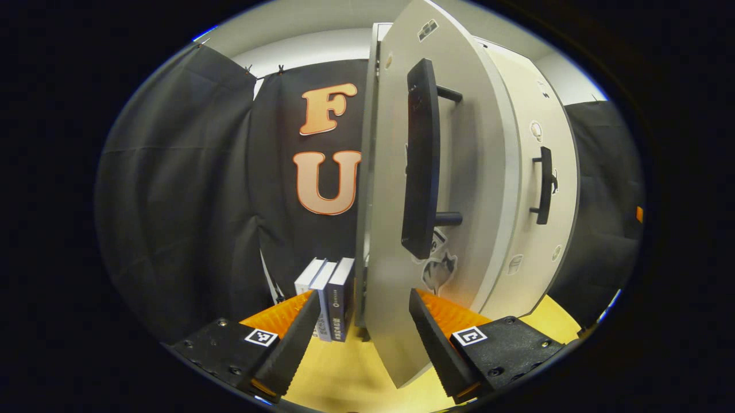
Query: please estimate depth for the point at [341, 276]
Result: About 40.4 centimeters
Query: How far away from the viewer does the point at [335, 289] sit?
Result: About 36.8 centimeters
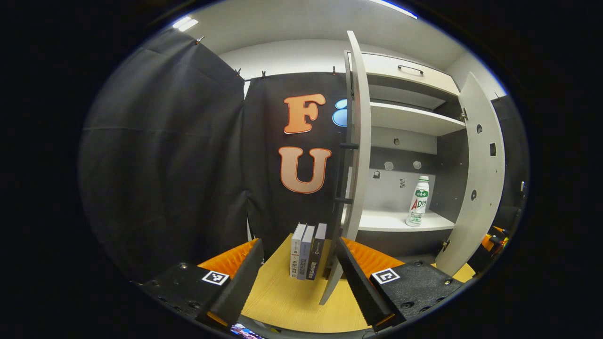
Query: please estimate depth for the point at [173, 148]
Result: About 44.9 centimeters
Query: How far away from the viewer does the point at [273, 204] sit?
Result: About 98.5 centimeters
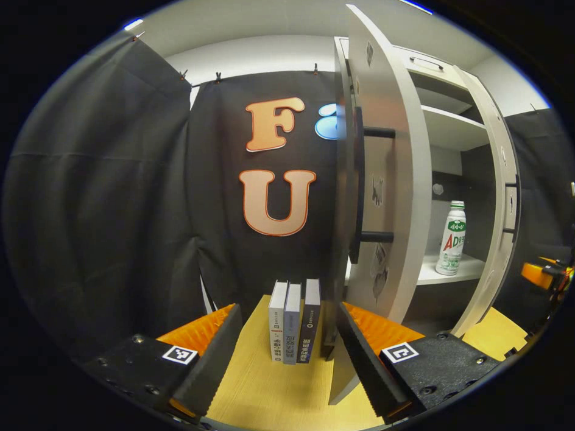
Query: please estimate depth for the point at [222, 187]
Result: About 85.9 centimeters
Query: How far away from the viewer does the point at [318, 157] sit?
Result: About 76.7 centimeters
